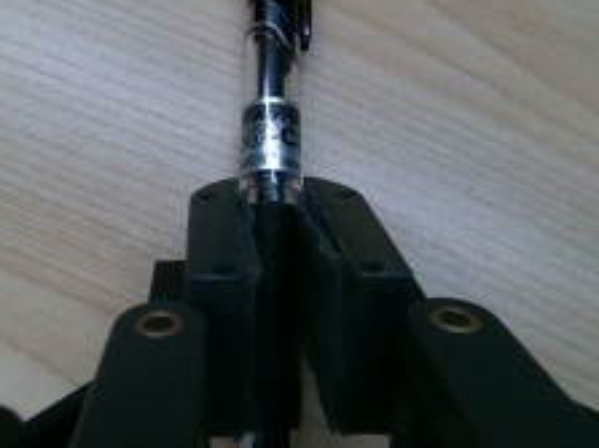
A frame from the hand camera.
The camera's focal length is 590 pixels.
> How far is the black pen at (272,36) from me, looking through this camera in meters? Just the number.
0.103
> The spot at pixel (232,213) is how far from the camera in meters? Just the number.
0.087
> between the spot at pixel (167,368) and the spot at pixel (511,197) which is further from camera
spot at pixel (511,197)
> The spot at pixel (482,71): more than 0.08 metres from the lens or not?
Yes.
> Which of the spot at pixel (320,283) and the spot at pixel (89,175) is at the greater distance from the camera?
spot at pixel (89,175)
